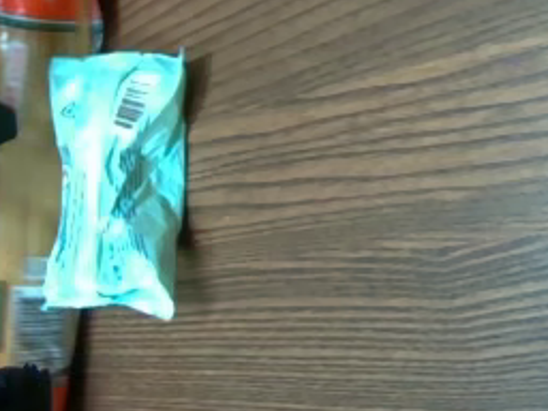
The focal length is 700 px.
1. How much distance lies between the surface at <431, 46> and the surface at <512, 16>, point to point in cm? Format: JSON
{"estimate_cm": 3.4}
2. what's the real distance the surface at <71, 65> to the surface at <148, 217>
Answer in cm. Format: JSON
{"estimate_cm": 8.4}
3. Between the surface at <210, 367> and the surface at <431, 46>, which is nearer the lens? Format: JSON
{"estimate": "surface at <431, 46>"}
4. In terms of distance to the camera, which is greater: the surface at <97, 405> or the surface at <148, 217>? Format: JSON
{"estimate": "surface at <97, 405>"}
5. Measure the surface at <210, 367> to the surface at <97, 405>, straight line. Answer in cm. Format: JSON
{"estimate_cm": 8.5}
6. How far is the surface at <120, 67> from me, looking through this camera in cm? Format: JSON
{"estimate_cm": 33.4}
7. What's the range from the camera to the surface at <71, 65> in cm? Format: JSON
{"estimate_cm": 34.5}
